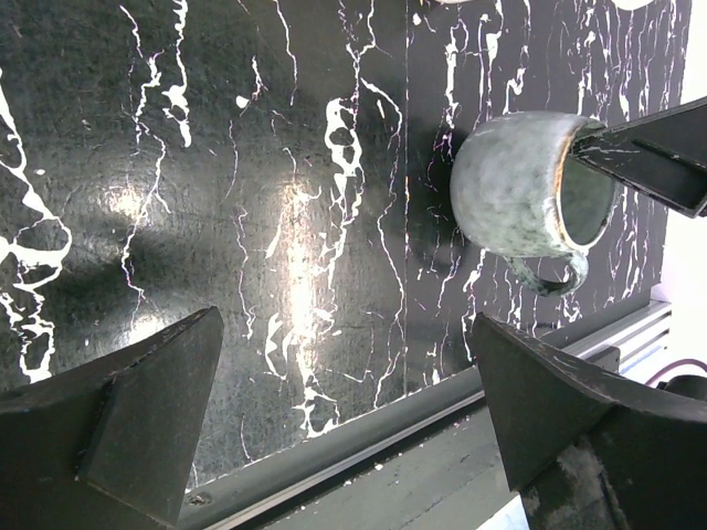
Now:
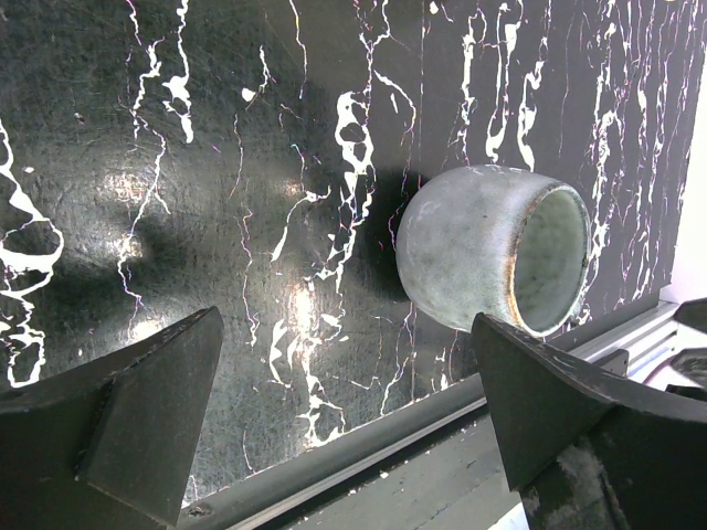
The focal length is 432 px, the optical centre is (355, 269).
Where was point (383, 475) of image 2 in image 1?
[378, 467]
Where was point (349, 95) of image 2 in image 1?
[338, 101]
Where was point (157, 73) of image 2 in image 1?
[157, 83]
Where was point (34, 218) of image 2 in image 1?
[45, 216]
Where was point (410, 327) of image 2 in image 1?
[401, 322]
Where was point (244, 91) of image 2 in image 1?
[238, 98]
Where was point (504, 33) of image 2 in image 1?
[485, 42]
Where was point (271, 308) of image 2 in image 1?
[266, 303]
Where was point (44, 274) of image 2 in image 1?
[54, 268]
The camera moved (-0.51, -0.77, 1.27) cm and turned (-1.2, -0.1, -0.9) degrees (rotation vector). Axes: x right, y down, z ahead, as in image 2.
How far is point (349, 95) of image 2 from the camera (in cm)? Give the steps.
Same point in image 1: (338, 101)
Lens distortion: small
With the camera's turn undone = (338, 101) rotated by (1.2, 0.1, 0.9) degrees = (341, 90)
Parallax in x = 341 − 349 = -8 px, too small to triangulate
Depth ≈ 22.9 cm
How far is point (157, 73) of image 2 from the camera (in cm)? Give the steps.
Same point in image 1: (157, 83)
Lens distortion: small
With the camera's turn undone = (157, 83) rotated by (1.2, 0.1, 0.9) degrees = (159, 69)
Parallax in y = 69 − 73 = -4 px, too small to triangulate
Depth ≈ 17.2 cm
